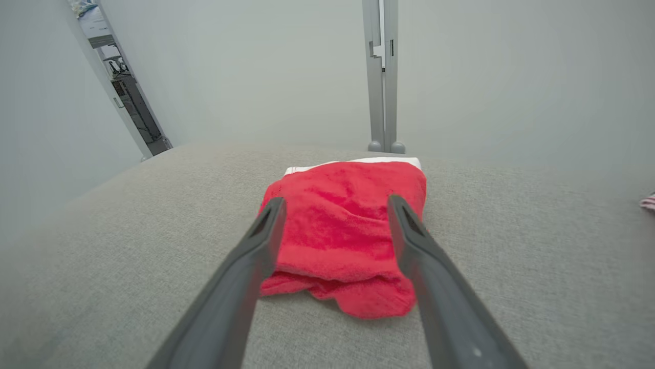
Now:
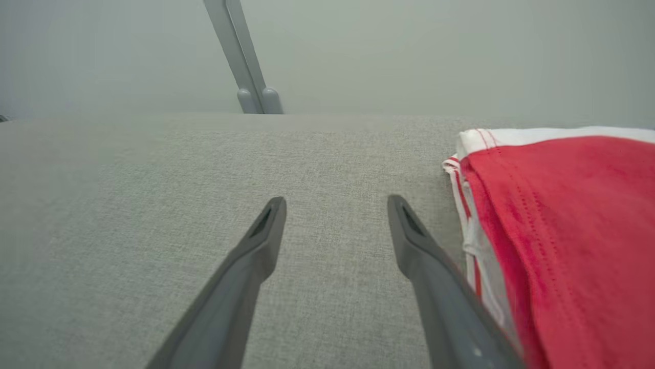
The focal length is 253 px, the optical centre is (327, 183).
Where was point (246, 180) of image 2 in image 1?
[465, 197]
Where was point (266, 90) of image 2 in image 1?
[395, 144]
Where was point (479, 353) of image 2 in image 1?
on the gripper
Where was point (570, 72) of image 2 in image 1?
out of view
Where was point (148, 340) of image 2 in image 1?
hidden
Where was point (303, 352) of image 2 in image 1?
[585, 313]
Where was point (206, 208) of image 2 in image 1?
[442, 211]
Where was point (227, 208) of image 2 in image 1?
[462, 213]
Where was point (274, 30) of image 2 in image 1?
[419, 96]
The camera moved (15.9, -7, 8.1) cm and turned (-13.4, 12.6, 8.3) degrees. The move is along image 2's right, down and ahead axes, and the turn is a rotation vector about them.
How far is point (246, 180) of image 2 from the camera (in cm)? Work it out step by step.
Same point in image 1: (465, 197)
Lens distortion: small
Without the rotation = (465, 197) rotated by (13.4, -12.6, -8.3) degrees = (398, 124)
Disparity in x = 398 - 246 = 152 px
Pixels from centre = 398 - 327 = 71 px
Depth = (focal length × move right - pixels from centre × move ahead) / disparity = (253 × 15.9 - 71 × 8.1) / 152 = (4022.7 - 575.1) / 152 = 3447.6 / 152 = 22.7 cm
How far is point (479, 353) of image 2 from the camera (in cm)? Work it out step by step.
Same point in image 1: it moves with the camera, so can't triangulate
Depth ≈ 5.3 cm
